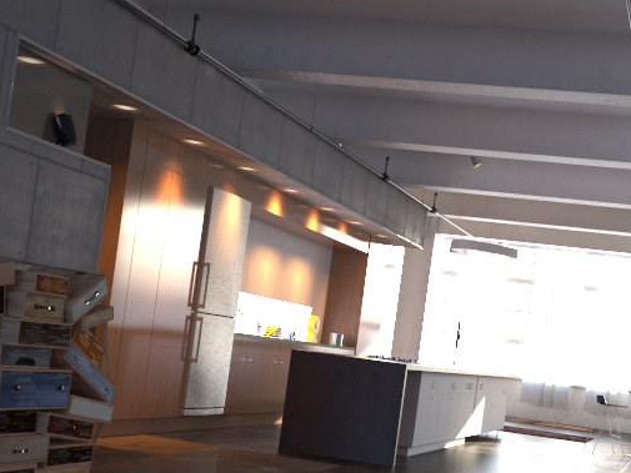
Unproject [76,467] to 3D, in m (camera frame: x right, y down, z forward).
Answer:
(-1.45, 1.41, 6.85)

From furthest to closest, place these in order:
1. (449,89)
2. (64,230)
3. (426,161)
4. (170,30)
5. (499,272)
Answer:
(499,272), (426,161), (449,89), (170,30), (64,230)

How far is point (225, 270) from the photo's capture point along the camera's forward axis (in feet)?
37.7

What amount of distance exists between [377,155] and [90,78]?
824 cm

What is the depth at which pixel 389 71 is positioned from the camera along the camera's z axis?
1001 cm

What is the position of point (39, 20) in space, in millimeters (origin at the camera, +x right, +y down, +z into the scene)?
(-1746, -1363, 7500)

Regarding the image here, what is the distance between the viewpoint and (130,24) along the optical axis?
855 centimetres

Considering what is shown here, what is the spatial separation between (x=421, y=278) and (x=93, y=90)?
13.4 metres

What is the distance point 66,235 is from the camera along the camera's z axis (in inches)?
314

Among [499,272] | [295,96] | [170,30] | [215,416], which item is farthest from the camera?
[499,272]

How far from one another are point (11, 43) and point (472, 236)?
13746mm

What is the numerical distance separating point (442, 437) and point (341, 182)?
10.7ft

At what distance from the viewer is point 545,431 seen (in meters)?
19.3

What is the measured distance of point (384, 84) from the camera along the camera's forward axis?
1026 centimetres

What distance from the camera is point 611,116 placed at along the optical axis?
1216 centimetres

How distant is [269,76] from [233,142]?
2.56ft

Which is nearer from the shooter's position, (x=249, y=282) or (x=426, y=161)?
(x=249, y=282)

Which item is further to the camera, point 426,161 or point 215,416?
point 426,161

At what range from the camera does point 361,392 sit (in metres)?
10.3

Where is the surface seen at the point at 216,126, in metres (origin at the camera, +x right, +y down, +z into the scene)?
(-0.85, -0.95, 10.04)

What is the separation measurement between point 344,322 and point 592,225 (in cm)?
462

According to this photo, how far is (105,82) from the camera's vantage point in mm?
8352

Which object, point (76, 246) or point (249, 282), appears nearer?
point (76, 246)
